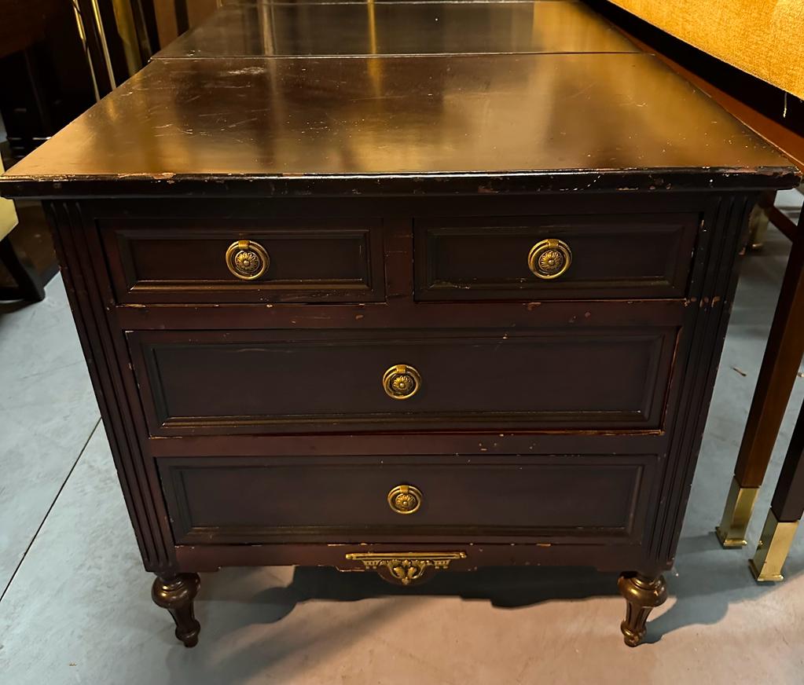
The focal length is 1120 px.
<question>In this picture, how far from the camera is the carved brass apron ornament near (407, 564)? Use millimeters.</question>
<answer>1405 millimeters</answer>
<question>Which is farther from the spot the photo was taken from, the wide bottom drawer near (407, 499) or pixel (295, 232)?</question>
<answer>the wide bottom drawer near (407, 499)</answer>
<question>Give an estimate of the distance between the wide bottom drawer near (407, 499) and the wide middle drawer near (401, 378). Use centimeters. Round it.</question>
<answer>17 centimeters</answer>
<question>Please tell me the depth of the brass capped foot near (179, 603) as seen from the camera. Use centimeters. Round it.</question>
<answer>144 centimeters</answer>
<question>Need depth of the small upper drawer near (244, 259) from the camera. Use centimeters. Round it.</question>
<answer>119 centimeters</answer>
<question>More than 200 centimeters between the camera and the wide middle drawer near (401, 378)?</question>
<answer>no</answer>
